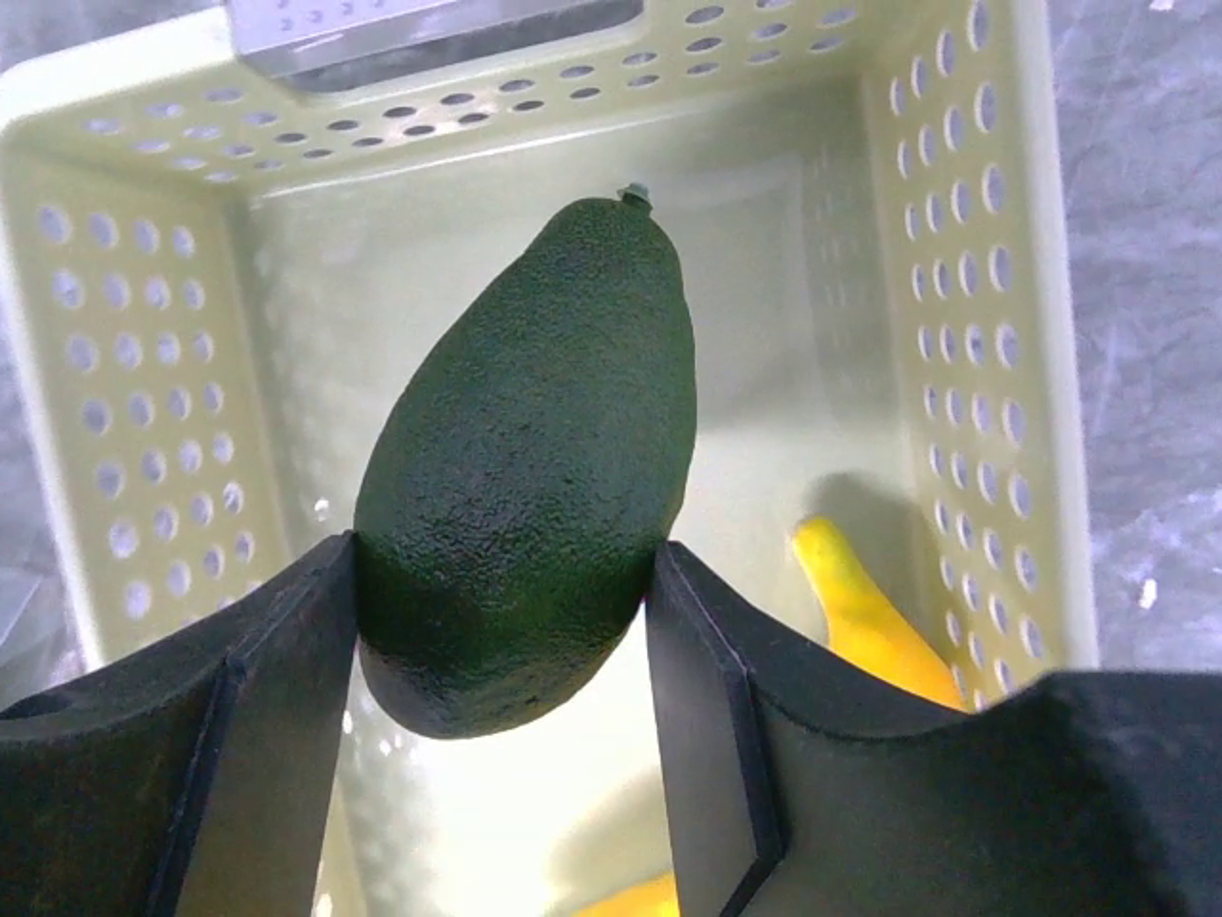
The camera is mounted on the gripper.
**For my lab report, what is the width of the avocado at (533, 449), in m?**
0.050 metres

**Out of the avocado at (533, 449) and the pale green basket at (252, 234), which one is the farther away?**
the pale green basket

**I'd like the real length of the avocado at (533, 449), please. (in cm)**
9.9 centimetres

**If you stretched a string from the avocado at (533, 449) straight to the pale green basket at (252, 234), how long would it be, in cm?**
16.4 centimetres

